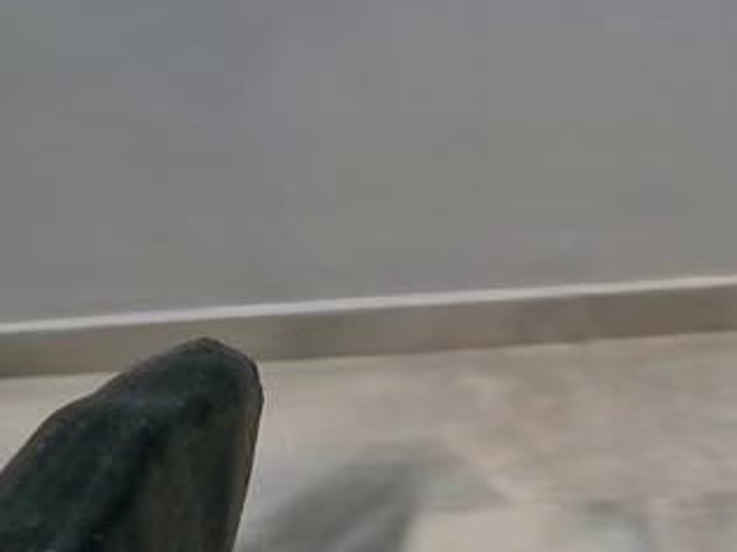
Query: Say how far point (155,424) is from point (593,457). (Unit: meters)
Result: Best guess: 1.034 m.
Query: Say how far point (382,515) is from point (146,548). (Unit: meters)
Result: Best guess: 0.979 m.
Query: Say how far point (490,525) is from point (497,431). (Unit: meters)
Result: Best guess: 0.145 m.
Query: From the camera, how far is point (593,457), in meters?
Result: 1.052 m or so.
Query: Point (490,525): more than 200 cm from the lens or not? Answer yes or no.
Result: no
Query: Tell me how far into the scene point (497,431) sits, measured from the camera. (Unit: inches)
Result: The depth is 43.5 in.
